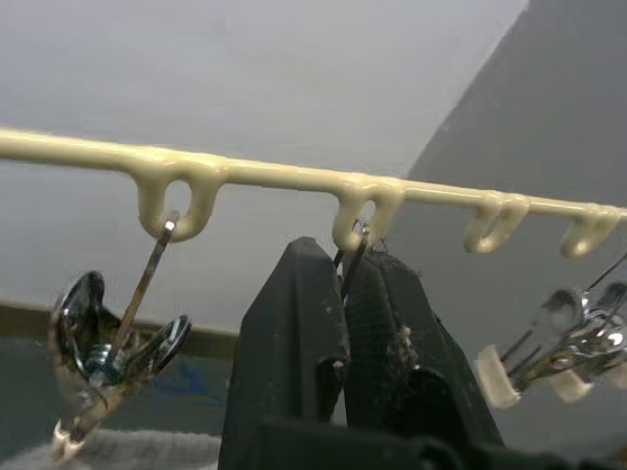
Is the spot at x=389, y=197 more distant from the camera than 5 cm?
yep

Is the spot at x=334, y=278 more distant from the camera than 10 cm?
nope

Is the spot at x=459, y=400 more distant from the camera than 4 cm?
yep

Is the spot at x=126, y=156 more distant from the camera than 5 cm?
yep

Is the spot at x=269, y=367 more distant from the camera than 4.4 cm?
yep

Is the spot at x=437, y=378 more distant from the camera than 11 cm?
nope

